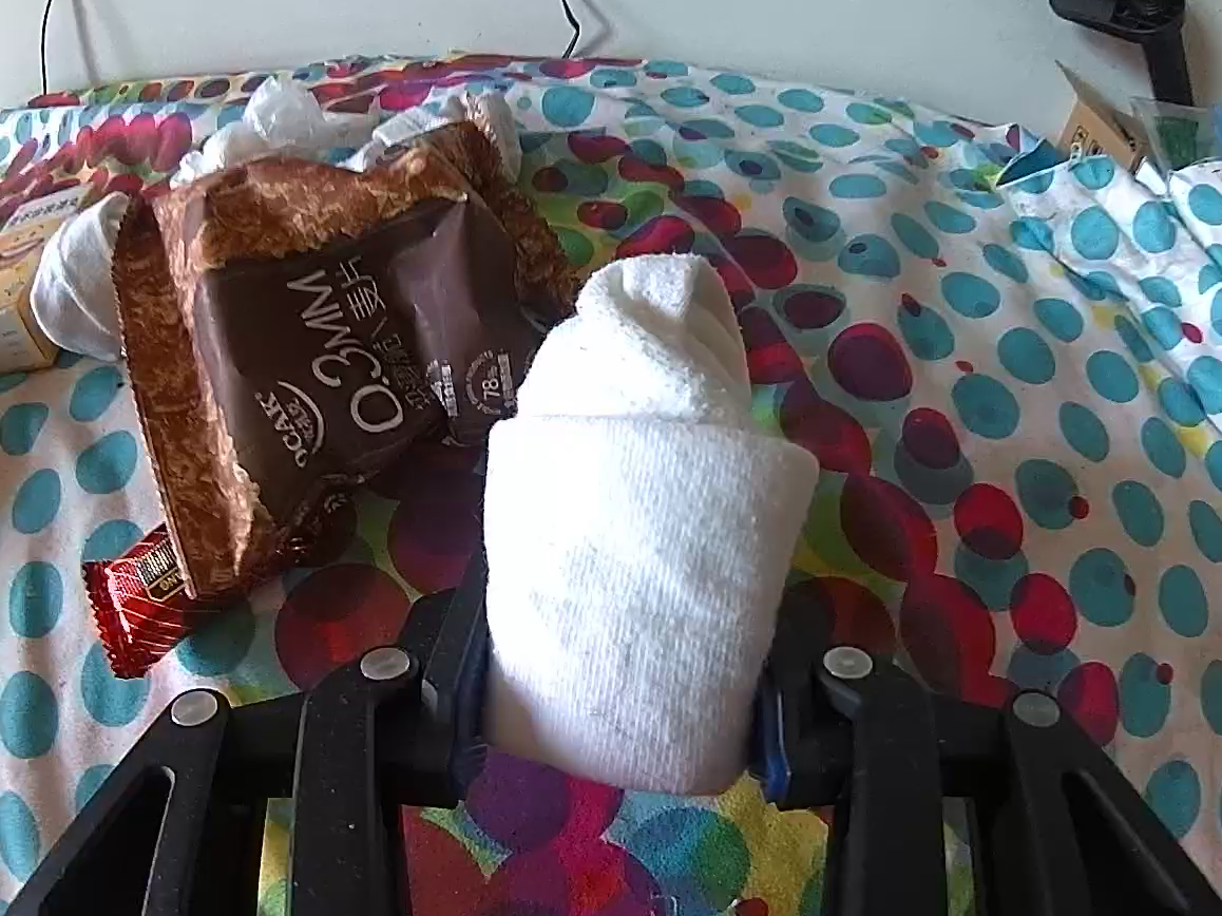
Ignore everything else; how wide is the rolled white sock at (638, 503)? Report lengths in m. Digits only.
0.045

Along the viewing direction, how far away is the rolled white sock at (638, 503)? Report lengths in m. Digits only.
0.081

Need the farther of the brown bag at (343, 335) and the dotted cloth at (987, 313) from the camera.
dotted cloth

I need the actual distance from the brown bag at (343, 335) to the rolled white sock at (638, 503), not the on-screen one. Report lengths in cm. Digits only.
8.8

